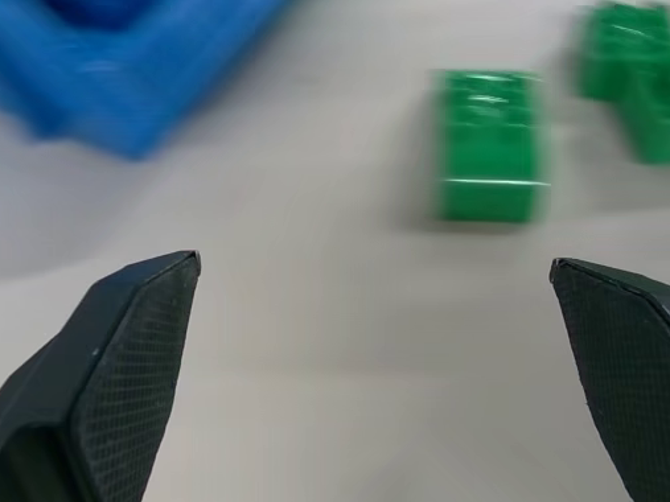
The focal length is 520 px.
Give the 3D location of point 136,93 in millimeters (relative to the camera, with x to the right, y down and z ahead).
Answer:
(-67, -54, 175)

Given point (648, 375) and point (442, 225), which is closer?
point (648, 375)

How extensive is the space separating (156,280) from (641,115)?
0.543 ft

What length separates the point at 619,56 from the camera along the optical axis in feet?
0.595

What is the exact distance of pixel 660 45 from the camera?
0.182m

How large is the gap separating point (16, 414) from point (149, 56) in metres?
0.145

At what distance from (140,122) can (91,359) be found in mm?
138

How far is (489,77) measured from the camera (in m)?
0.179

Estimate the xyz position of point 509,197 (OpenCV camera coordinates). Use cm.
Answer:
(5.3, -1.6, 15.6)

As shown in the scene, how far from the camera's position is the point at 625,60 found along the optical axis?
0.587 ft

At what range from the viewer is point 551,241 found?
153 mm

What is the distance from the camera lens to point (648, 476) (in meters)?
0.071

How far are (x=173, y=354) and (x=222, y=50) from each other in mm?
142

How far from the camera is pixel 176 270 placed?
8.9 centimetres

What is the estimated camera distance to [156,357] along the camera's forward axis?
0.079 metres

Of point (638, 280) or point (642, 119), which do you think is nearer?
point (638, 280)

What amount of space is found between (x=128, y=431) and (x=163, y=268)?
0.025 m

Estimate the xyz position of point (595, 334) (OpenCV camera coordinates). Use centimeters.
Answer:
(4.4, 1.4, 8.7)

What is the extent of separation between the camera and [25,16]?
17.4 centimetres

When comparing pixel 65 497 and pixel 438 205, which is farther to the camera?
pixel 438 205
